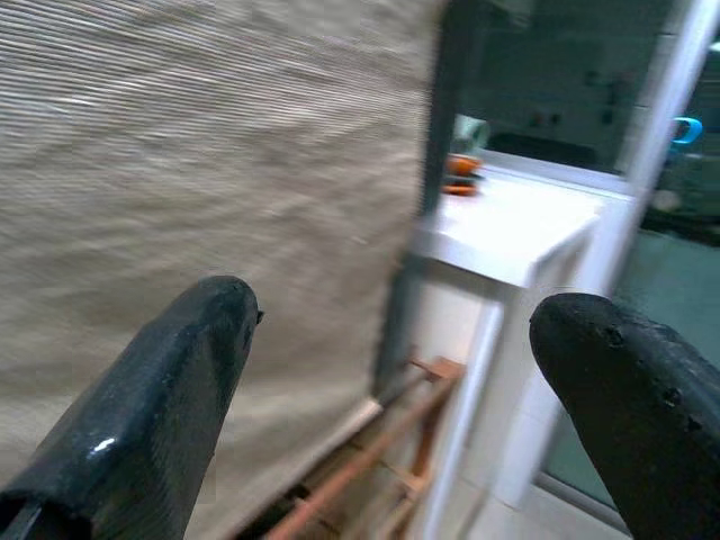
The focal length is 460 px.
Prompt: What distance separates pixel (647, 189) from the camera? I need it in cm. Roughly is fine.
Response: 93 cm

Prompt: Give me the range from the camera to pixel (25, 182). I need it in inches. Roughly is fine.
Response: 5 in

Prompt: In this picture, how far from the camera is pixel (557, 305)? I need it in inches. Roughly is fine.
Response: 4 in

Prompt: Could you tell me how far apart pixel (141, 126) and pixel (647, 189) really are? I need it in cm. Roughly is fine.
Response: 103 cm

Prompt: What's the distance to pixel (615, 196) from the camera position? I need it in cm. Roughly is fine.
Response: 89 cm

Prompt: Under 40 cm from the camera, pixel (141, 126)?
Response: yes

